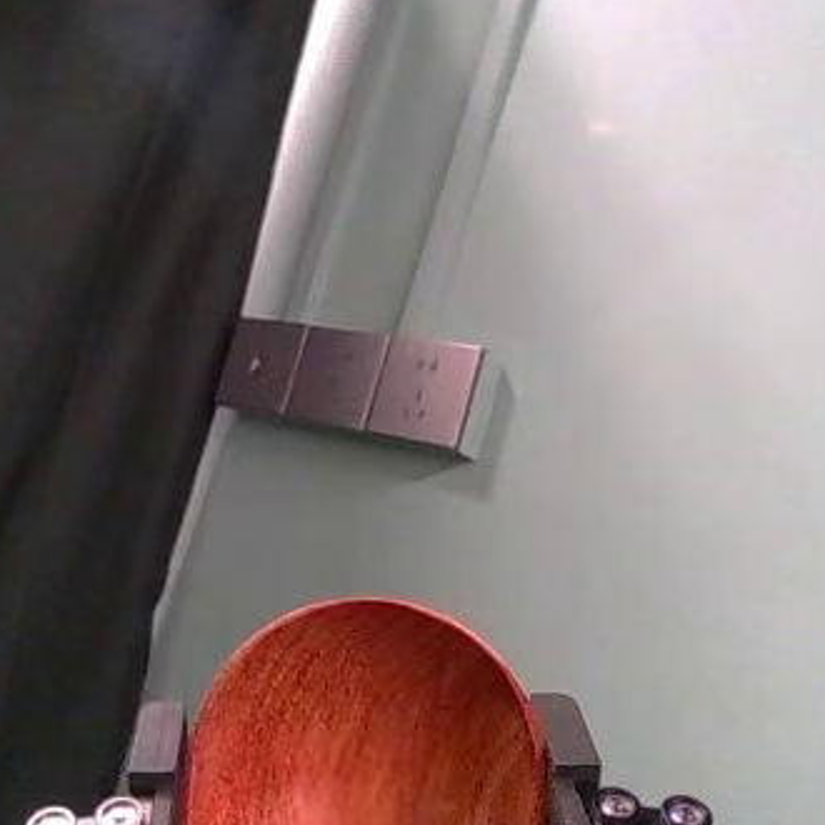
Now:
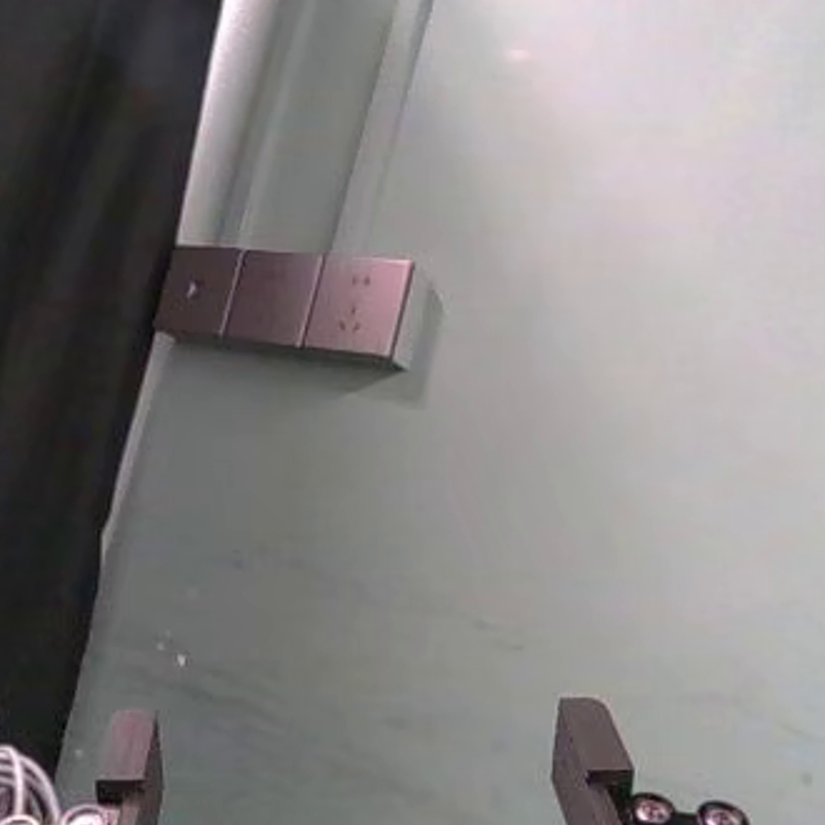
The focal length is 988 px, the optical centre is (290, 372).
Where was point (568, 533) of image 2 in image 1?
[643, 652]
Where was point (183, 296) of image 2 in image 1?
[246, 371]
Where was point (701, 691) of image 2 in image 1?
out of view
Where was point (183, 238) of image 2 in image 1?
[248, 311]
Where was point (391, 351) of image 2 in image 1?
[457, 440]
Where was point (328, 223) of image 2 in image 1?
[397, 301]
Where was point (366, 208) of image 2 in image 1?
[436, 287]
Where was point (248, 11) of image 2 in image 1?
[323, 80]
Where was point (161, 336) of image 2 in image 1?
[222, 411]
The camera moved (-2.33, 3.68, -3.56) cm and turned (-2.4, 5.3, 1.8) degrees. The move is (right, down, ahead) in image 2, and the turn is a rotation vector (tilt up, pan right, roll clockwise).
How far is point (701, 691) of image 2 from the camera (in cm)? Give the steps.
Same point in image 1: out of view, so can't triangulate
Estimated depth ≈ 66.4 cm
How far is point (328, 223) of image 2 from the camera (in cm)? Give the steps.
Same point in image 1: (397, 301)
Lens distortion: small
Corrected for the turn = (397, 301) rotated by (2.4, -5.3, -1.8) degrees = (303, 258)
Parallax in y = 258 − 223 = 35 px
Pixels from centre = 258 − 372 = -114 px
Depth = (focal length × move down − pixels from centre × move ahead) / parallax = (988 × 3.68 − (-114) × (-3.56)) / 35 = (3635.84 − 405.84) / 35 = 3230 / 35 = 92.3 cm
